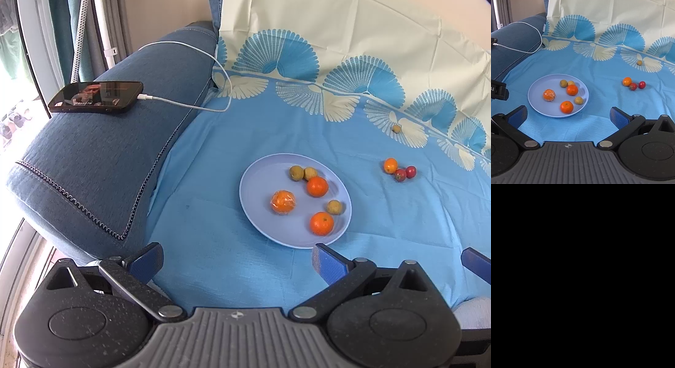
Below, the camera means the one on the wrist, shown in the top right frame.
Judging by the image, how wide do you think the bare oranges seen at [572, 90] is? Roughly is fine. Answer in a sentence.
From the image, the width of the bare oranges seen at [572, 90] is estimated at 4 cm.

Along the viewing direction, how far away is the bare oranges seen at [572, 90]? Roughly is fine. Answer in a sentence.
The distance between the lens and the bare oranges seen at [572, 90] is 41 cm.

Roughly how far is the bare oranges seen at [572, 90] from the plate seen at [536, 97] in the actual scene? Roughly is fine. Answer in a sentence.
The distance from the bare oranges seen at [572, 90] to the plate seen at [536, 97] is 12 cm.

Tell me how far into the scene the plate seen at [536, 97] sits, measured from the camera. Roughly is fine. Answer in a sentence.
Measured from the camera, the plate seen at [536, 97] is 40 cm away.

